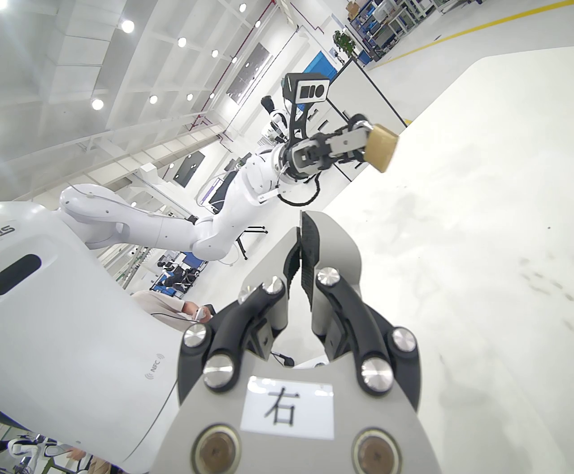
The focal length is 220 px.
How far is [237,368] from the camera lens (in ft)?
0.20

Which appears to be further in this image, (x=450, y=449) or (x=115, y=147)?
(x=115, y=147)

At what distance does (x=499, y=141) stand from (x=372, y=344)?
0.41 metres

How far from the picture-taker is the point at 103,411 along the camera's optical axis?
0.26m

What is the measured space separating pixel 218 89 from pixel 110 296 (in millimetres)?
6448

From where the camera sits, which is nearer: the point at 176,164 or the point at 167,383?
the point at 167,383

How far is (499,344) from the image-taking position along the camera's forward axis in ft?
0.58

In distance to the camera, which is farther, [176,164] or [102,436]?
[176,164]

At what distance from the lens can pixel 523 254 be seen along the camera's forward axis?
199mm

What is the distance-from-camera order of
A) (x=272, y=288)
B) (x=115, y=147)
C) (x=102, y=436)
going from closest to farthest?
(x=272, y=288), (x=102, y=436), (x=115, y=147)

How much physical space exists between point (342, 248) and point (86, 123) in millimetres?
4734

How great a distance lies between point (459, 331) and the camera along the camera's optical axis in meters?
0.21

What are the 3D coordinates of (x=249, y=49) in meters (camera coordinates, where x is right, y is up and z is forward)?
(-0.999, 4.489, 5.165)

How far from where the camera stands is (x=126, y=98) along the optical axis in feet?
11.29

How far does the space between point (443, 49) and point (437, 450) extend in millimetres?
3977

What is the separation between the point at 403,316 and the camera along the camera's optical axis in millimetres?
271

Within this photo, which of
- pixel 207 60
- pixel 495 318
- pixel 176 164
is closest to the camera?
pixel 495 318

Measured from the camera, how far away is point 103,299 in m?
0.33

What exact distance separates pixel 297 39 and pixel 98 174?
5.43 meters

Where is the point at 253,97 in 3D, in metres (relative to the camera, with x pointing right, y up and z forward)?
(-0.915, 3.387, 5.423)

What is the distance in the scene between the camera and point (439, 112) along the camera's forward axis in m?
0.48

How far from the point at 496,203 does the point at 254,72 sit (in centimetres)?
654.0

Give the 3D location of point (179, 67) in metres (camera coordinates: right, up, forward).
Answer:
(-2.152, 3.155, 3.978)
